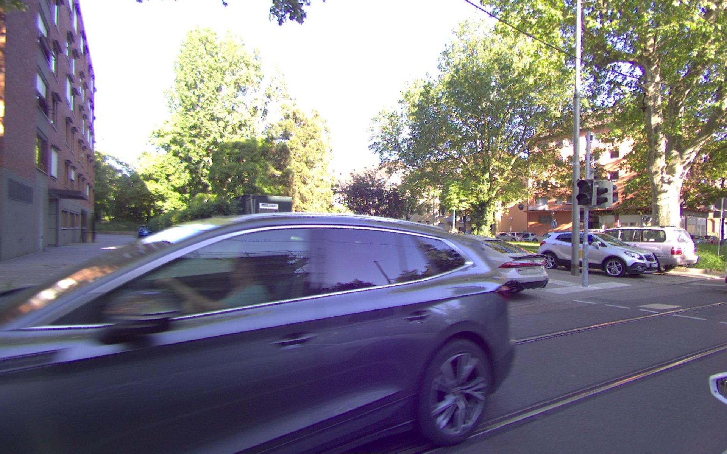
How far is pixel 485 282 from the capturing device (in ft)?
9.89

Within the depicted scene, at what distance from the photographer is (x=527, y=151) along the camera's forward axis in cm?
4645

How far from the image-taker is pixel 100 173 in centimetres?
6500

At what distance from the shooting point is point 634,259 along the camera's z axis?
13.5m

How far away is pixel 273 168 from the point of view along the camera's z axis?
39.0 meters

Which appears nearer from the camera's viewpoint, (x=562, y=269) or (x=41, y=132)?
(x=562, y=269)

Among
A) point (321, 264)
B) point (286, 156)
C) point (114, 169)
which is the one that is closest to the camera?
point (321, 264)

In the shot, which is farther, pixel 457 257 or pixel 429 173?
pixel 429 173

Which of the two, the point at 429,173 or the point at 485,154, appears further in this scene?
the point at 429,173

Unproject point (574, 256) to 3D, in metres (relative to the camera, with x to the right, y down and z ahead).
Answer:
(7.69, 0.95, 13.74)

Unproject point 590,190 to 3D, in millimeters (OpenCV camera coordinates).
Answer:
(6678, -1119, 11093)

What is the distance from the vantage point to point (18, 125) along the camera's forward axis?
1603cm

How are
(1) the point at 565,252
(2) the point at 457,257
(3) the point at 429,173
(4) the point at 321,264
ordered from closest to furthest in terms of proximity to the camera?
(4) the point at 321,264 → (2) the point at 457,257 → (1) the point at 565,252 → (3) the point at 429,173

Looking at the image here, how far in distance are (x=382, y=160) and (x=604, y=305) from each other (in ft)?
146

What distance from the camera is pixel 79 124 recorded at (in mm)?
36102

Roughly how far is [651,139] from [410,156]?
1006 inches

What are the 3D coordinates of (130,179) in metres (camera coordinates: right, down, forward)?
(-41.36, -8.48, 65.36)

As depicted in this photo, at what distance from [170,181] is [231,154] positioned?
3705 centimetres

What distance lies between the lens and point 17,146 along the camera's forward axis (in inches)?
633

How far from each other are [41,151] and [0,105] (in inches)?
353

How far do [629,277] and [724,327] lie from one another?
7.38 m

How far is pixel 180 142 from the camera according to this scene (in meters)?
63.8

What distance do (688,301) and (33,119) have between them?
26651mm
